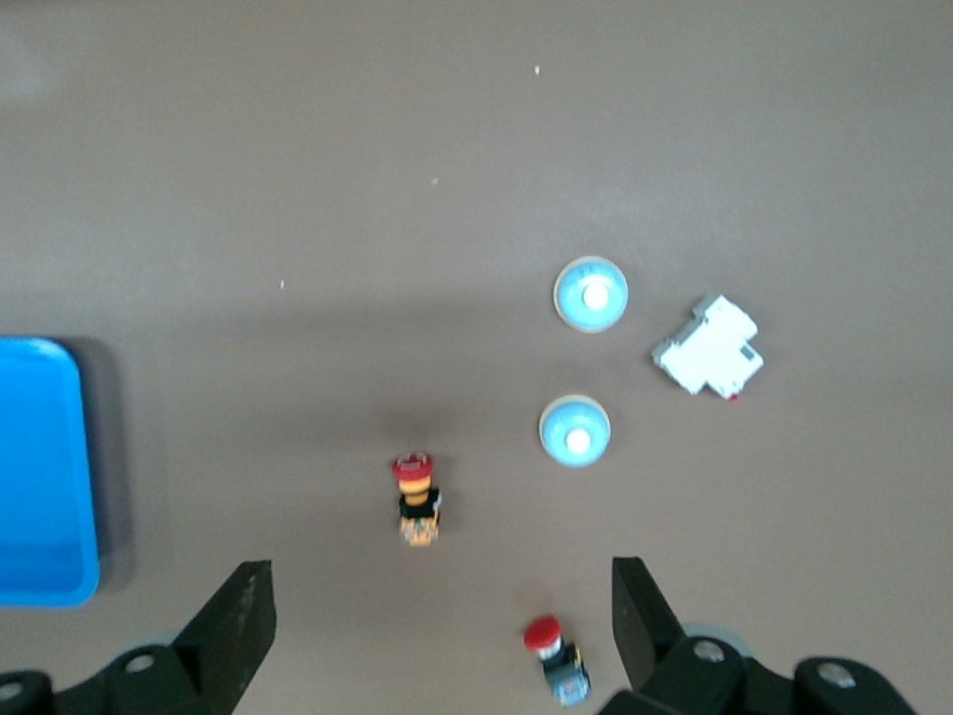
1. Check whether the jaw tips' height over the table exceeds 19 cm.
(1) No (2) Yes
(2)
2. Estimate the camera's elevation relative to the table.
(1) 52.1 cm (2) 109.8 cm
(1)
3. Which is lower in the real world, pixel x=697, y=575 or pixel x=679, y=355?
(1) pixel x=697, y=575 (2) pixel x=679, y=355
(1)
